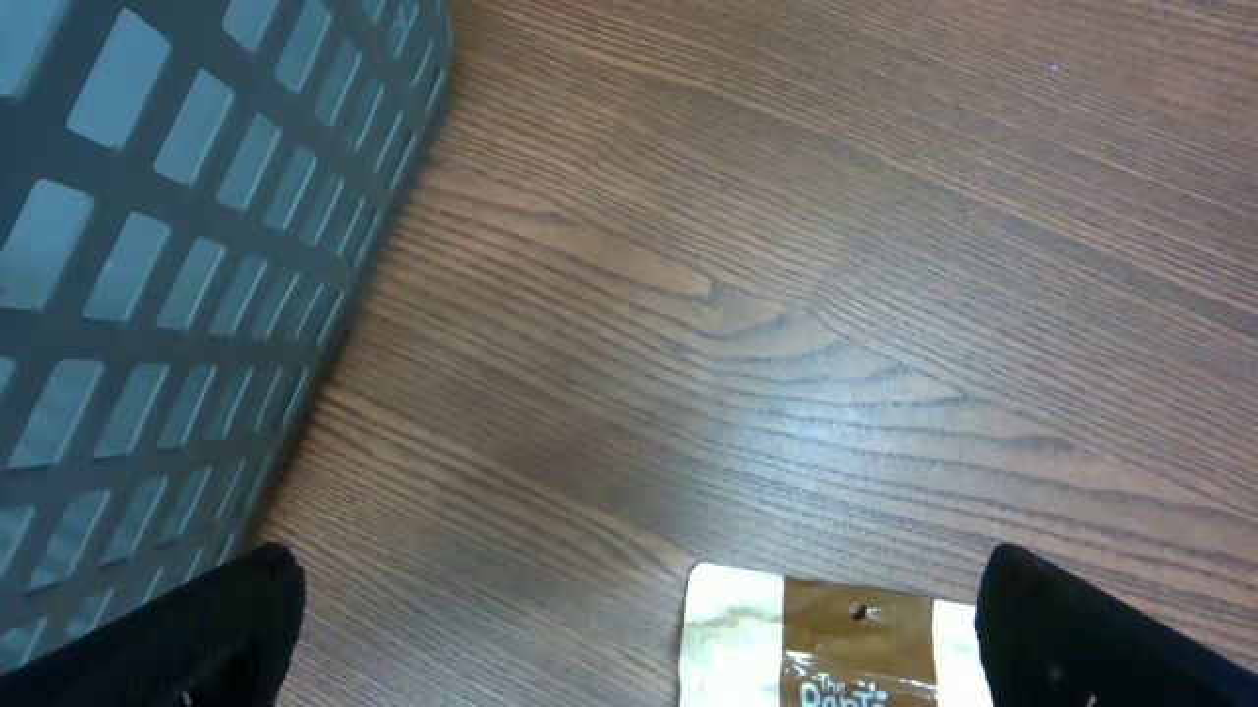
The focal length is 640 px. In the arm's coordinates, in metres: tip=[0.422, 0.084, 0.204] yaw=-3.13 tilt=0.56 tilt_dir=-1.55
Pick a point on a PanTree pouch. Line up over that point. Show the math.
PanTree pouch: at (793, 641)
Spot straight below the gripper: (630, 471)
Offset right in the picture: about 0.073 m
Offset up in the picture: about -0.072 m
Picture right, in the arm's axes = (cos(yaw), sin(yaw)) = (cos(-3.13), sin(-3.13)) = (-1.000, -0.012)
Picture up, in the arm's axes = (-sin(yaw), cos(yaw)) = (0.012, -1.000)
Move = offset right * picture right + offset up * picture up = 0.073 * (-1.000, -0.012) + (-0.072) * (0.012, -1.000) = (-0.074, 0.071) m
Target = tip + move = (0.422, 0.084) + (-0.074, 0.071) = (0.348, 0.155) m
Length of the move = sqrt((-0.074)^2 + 0.071^2) = 0.103 m
Lined up to begin with (within 0.02 m)? 0.103 >= 0.02, so no
